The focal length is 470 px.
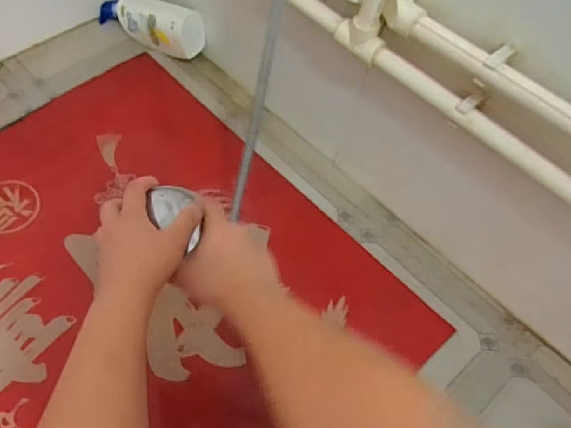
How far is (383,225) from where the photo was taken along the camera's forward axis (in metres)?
0.863

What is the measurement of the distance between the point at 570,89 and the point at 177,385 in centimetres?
60.7

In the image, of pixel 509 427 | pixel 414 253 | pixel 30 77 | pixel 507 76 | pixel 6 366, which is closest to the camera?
pixel 507 76

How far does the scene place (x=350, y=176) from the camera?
0.918 meters

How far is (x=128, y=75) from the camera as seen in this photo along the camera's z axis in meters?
0.986

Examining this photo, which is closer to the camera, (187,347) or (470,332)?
(187,347)

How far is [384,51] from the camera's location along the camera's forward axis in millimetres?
649

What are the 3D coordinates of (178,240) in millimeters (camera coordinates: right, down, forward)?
(-86, 22, 371)

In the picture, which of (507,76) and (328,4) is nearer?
(507,76)

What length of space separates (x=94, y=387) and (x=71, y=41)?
0.986 metres

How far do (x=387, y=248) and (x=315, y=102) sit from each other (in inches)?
11.42

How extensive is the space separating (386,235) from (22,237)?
2.012 feet

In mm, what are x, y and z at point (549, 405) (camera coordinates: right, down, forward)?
(383, 283, 714)

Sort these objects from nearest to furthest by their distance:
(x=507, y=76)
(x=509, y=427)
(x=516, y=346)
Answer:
1. (x=507, y=76)
2. (x=509, y=427)
3. (x=516, y=346)

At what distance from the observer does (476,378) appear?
28.34 inches

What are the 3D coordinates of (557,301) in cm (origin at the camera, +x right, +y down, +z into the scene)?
(40.8, 13.7, 75.9)

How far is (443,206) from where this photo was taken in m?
0.845

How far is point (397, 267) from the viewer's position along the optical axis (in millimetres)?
824

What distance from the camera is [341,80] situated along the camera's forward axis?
0.850 meters

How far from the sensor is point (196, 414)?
0.630m

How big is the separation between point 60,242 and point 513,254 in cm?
71.9

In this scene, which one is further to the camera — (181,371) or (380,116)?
(380,116)

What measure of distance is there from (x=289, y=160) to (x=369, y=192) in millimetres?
160
